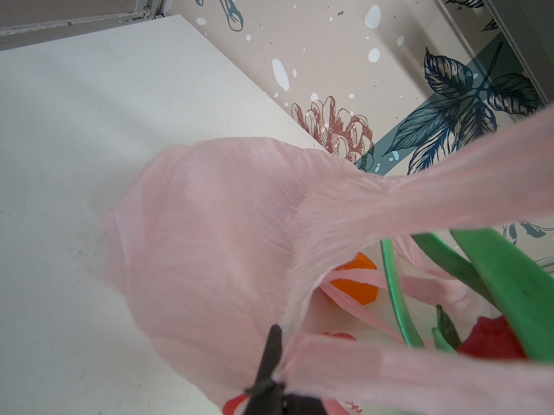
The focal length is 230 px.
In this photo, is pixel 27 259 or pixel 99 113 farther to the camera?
pixel 99 113

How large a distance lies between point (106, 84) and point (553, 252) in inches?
45.26

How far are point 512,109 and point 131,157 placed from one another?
2.382ft

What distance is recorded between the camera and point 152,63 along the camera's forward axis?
0.350 meters

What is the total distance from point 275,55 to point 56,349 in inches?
21.58

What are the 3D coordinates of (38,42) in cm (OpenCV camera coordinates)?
(-25.8, -16.8, 25.4)

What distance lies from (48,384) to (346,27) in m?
0.602

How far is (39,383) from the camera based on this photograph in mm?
144

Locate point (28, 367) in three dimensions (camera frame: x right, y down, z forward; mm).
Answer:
(-148, 89, 144)

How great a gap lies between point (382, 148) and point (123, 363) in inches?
24.44

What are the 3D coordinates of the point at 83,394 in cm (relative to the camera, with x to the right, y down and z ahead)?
(-12.2, 11.1, 15.2)

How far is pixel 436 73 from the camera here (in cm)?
47.8

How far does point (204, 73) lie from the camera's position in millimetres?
422

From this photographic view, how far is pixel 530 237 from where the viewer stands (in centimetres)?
67.1

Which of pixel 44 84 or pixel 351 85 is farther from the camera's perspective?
pixel 351 85

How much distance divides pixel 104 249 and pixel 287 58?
0.487m

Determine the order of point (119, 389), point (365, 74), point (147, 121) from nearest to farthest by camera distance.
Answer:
1. point (119, 389)
2. point (147, 121)
3. point (365, 74)

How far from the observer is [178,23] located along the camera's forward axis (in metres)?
0.449

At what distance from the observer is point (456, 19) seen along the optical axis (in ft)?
1.383

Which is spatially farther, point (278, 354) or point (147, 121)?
point (147, 121)

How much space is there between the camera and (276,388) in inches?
2.55

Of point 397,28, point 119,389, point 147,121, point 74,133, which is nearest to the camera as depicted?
point 119,389

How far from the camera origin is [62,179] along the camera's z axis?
20.3 centimetres
